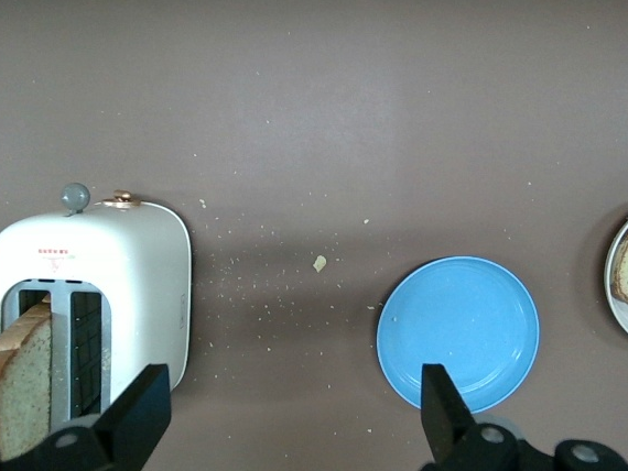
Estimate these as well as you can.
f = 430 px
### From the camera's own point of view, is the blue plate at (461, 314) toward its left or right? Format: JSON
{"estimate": "right"}

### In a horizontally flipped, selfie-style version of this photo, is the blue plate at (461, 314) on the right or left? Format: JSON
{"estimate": "left"}

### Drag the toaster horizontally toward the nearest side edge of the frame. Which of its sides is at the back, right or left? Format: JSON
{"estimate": "right"}

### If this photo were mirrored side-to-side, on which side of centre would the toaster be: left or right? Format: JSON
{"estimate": "right"}

